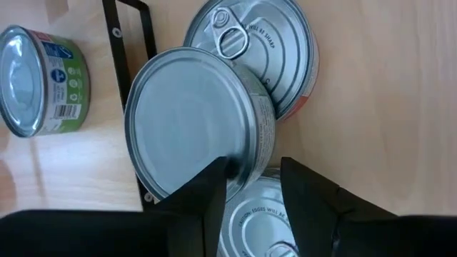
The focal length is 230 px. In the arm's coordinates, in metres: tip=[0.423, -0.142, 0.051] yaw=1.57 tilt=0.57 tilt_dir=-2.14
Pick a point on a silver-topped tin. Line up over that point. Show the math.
Silver-topped tin: pixel (254, 31)
Spot straight below the gripper: (251, 171)
Offset right in the image ≈ -0.009 m
Offset up in the image ≈ 0.074 m
Image right, in the arm's axes = (cos(yaw), sin(yaw)) = (cos(1.57), sin(1.57)) = (0.001, 1.000)
Image up, in the arm's axes = (-sin(yaw), cos(yaw)) = (-1.000, 0.001)
Move = offset right × image right + offset up × image up = -0.009 × (0.001, 1.000) + 0.074 × (-1.000, 0.001) = (-0.074, -0.009) m
Target = tip + move = (0.423, -0.142) + (-0.074, -0.009) = (0.349, -0.151) m
Distance to move = √((-0.074)² + (-0.009)²) = 0.075 m
Already lined up (within 0.02 m)? 0.075 ≥ 0.02, so no
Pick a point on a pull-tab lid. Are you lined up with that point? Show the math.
Pull-tab lid: pixel (21, 71)
Spot straight below the gripper: (251, 171)
Offset right in the image ≈ -0.178 m
Offset up in the image ≈ 0.060 m
Image right, in the arm's axes = (cos(yaw), sin(yaw)) = (cos(1.57), sin(1.57)) = (0.001, 1.000)
Image up, in the arm's axes = (-sin(yaw), cos(yaw)) = (-1.000, 0.001)
Move = offset right × image right + offset up × image up = -0.178 × (0.001, 1.000) + 0.060 × (-1.000, 0.001) = (-0.060, -0.178) m
Target = tip + move = (0.423, -0.142) + (-0.060, -0.178) = (0.363, -0.320) m
Distance to move = √((-0.060)² + (-0.178)²) = 0.188 m
Lined up (within 0.02 m)? 0.188 ≥ 0.02, so no
